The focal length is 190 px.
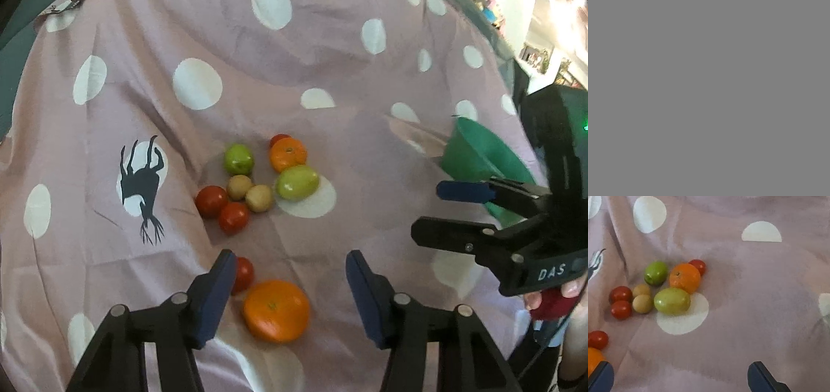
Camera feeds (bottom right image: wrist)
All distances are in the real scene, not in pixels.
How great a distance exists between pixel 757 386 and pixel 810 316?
107 mm

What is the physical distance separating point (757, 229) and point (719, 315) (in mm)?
173

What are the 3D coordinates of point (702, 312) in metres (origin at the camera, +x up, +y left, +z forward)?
(-0.023, 0.007, 0.233)

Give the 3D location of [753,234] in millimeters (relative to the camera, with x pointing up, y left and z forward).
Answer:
(99, -75, 304)

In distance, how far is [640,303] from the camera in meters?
0.235

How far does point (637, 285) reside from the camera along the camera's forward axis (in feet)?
0.858

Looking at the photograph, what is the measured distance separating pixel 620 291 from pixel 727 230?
0.642 feet

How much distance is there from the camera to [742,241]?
11.12 inches

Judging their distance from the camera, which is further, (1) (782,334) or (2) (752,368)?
(1) (782,334)

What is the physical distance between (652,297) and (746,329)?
5.54 inches

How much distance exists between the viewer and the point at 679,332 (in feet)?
0.712

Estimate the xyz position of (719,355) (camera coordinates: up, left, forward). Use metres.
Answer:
(-0.061, -0.011, 0.187)

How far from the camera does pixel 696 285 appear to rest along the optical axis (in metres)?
0.249

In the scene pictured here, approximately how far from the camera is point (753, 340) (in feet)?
0.627

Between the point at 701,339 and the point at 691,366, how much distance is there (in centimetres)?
3.4

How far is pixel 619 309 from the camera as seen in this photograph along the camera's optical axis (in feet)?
0.759

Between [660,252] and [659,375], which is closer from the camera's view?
[659,375]

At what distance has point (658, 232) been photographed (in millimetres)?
299

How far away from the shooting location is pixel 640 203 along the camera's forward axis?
297 mm

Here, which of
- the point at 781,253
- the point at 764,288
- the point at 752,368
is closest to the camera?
the point at 752,368

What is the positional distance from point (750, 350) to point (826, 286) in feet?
0.384

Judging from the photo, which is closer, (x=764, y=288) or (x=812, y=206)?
(x=764, y=288)

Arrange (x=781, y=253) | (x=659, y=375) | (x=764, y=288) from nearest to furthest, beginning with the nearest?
1. (x=659, y=375)
2. (x=764, y=288)
3. (x=781, y=253)
